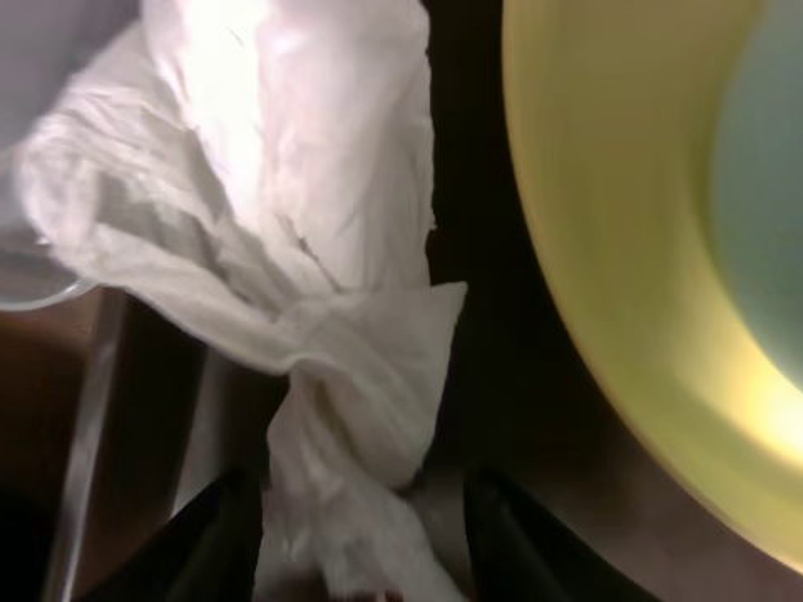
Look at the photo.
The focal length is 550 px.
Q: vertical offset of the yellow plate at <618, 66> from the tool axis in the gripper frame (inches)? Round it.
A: It's 3 inches up in the gripper's frame.
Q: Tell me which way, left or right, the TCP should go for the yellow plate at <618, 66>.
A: That's right.
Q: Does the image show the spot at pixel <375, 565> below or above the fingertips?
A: The spot at pixel <375, 565> appears below the fingertips in the image.
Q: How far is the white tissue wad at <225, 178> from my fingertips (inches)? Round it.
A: It's 2 inches.
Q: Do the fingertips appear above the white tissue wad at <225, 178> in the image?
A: No.
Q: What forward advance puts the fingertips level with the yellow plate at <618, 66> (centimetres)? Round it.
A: Around 3 centimetres to go.
